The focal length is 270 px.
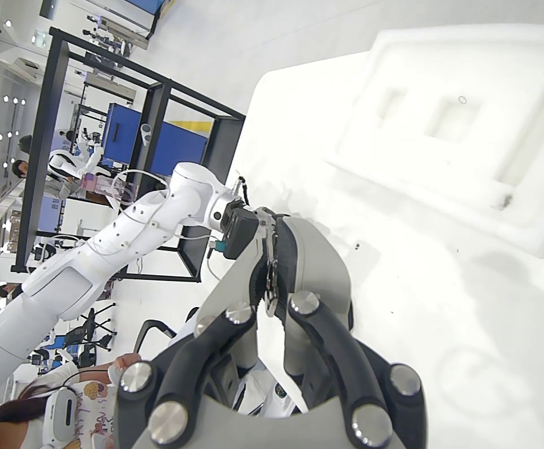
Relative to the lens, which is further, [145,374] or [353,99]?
[353,99]

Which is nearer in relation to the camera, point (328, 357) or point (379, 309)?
point (328, 357)

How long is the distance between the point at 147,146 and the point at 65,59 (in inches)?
14.09

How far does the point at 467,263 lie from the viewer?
285 millimetres

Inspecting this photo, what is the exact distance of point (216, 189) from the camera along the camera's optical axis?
0.47 metres

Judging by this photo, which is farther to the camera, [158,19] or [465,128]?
[158,19]

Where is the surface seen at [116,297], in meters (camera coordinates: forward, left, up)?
(3.698, 2.149, -0.997)

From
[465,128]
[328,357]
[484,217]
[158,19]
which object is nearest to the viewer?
[328,357]

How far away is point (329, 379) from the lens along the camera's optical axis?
0.07 m

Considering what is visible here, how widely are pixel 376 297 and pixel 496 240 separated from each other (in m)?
0.16

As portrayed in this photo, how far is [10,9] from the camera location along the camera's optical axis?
380.7 centimetres

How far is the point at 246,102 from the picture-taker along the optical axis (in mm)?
1854

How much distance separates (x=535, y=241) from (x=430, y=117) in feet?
0.60

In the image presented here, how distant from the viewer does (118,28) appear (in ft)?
14.64

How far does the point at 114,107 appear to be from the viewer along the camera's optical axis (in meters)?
1.82

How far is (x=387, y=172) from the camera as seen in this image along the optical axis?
0.34m

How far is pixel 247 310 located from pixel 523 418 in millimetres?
320

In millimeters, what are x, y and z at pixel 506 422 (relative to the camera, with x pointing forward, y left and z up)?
(227, -228, -192)

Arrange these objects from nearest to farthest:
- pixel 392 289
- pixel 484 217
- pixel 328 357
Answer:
pixel 328 357, pixel 484 217, pixel 392 289

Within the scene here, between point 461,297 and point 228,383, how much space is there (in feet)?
1.00

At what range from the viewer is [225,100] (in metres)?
2.11

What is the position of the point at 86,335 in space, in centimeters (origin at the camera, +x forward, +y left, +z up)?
(325.7, 228.5, -135.8)

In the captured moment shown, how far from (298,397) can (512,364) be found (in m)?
0.32
